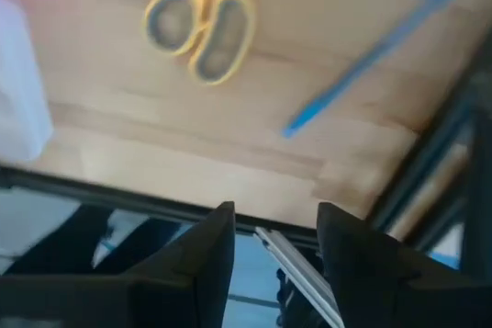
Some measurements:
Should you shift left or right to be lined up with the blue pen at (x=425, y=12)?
For the blue pen at (x=425, y=12), it's right.

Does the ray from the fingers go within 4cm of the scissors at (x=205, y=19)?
no

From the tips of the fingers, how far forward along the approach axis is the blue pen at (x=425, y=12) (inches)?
4.5in ahead.

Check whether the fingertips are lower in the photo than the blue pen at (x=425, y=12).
Yes.

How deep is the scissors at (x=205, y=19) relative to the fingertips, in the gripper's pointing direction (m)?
0.124m in the pointing direction.

